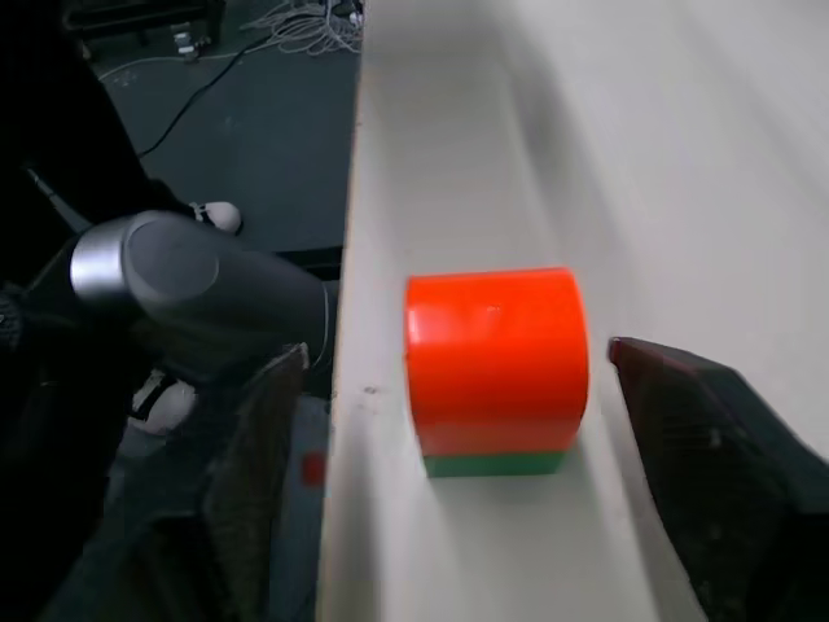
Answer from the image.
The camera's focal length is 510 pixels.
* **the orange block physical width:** 3.0 centimeters
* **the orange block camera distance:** 8.7 centimeters
